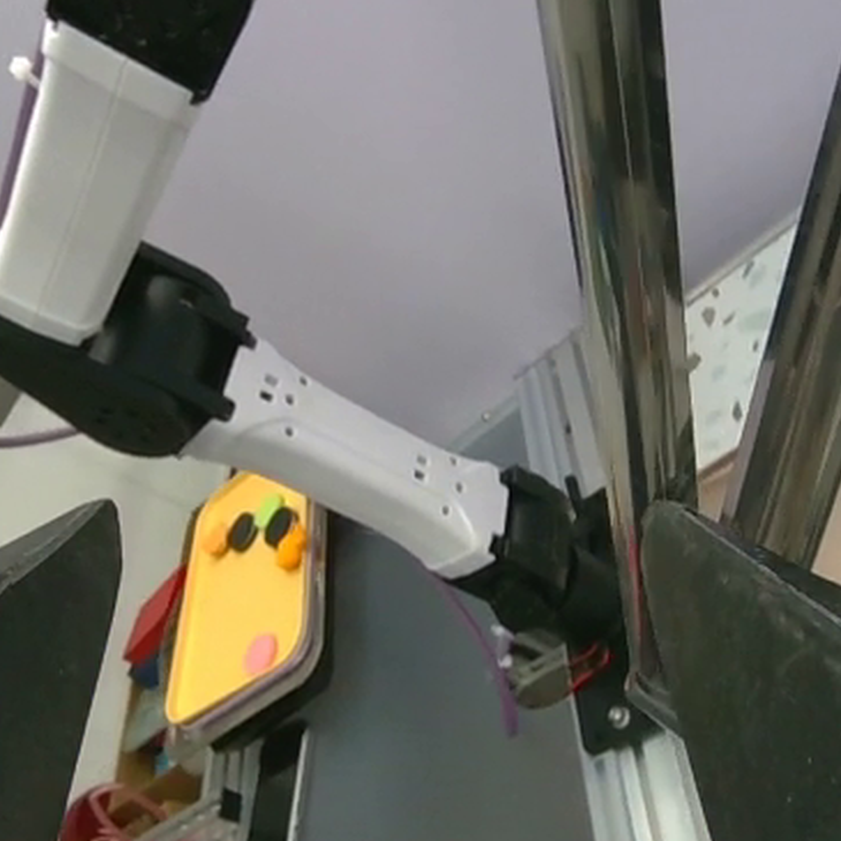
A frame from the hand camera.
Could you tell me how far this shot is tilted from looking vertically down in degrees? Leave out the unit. 60
